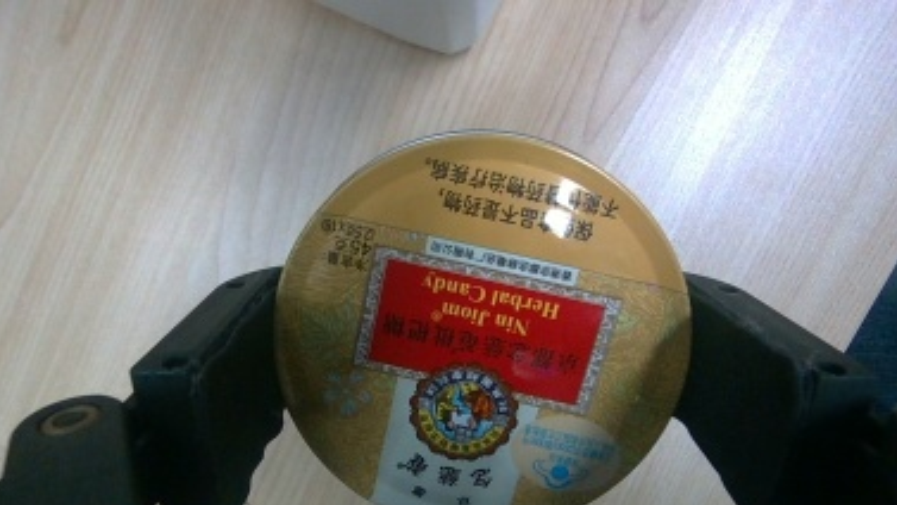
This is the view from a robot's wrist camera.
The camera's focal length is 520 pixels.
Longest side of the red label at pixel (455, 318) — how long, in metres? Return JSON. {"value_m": 0.036}
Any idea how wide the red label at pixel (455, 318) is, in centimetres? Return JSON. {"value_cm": 1.4}
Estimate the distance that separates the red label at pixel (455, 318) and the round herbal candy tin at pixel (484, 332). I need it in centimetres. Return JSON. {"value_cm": 0.5}
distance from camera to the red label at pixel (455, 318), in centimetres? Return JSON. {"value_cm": 8.3}
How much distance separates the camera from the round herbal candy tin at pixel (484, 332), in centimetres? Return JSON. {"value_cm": 8.4}
